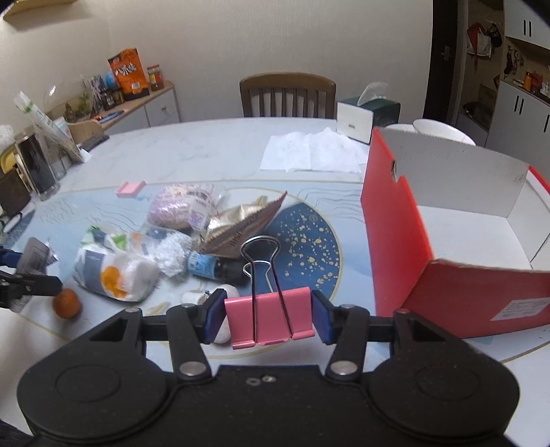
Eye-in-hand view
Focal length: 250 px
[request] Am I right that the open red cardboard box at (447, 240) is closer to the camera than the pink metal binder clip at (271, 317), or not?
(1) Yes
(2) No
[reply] 2
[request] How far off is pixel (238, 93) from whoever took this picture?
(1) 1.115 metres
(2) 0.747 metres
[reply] 1
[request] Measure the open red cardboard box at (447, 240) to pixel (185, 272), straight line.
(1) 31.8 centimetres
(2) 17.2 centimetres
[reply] 1
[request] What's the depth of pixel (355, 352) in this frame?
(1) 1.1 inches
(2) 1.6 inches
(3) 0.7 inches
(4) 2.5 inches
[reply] 4
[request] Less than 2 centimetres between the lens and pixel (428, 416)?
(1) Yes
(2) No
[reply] 2
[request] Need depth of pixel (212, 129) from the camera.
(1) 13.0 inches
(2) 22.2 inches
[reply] 2
